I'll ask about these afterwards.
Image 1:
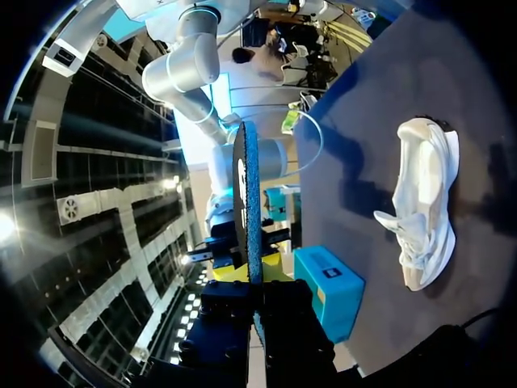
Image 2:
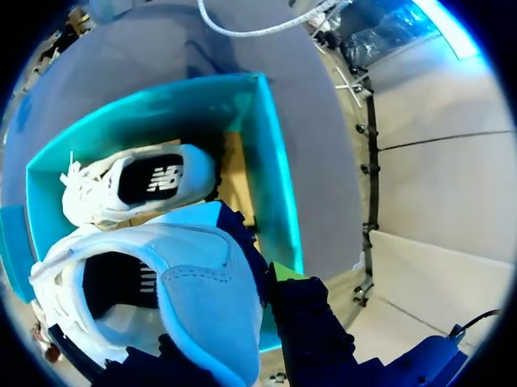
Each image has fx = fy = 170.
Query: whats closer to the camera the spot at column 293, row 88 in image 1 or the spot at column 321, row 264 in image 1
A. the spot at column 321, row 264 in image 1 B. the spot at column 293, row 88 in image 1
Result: A
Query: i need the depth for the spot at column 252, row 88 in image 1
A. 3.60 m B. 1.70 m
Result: B
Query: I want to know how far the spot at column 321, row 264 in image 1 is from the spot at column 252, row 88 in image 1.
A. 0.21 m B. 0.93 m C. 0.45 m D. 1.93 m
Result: D
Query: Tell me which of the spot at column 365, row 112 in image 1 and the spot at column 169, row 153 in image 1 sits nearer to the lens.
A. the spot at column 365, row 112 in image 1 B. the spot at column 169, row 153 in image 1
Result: A
